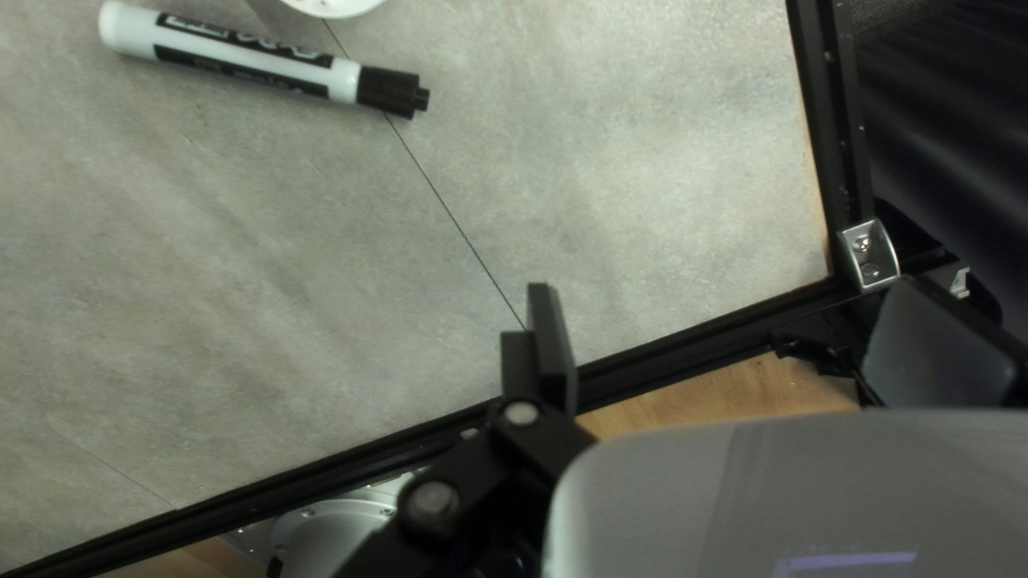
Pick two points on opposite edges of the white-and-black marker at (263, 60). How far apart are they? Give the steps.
True size ≈ 1.5 cm
Endpoints: (258, 82), (268, 40)
Apparent size = √((268 - 258)² + (82 - 40)²) = 43 px
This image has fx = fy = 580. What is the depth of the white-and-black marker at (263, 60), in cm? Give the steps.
Depth = focal length × true size / apparent size = 580 × 1.5 / 43 = 20.2 cm
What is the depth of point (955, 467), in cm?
7.4
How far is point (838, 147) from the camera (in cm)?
26.2
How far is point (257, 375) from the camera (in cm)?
32.1
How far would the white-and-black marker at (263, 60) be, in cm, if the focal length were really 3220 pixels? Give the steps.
Depth = focal length × true size / apparent size = 3220 × 1.5 / 43 = 112.3 cm
